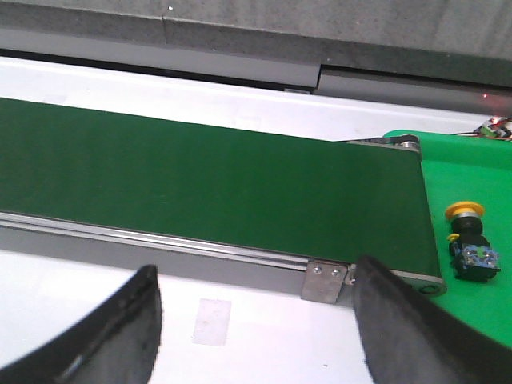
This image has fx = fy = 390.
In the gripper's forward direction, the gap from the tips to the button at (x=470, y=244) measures 25 cm.
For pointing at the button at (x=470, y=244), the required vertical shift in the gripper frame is down.
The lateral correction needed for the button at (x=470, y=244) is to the right.
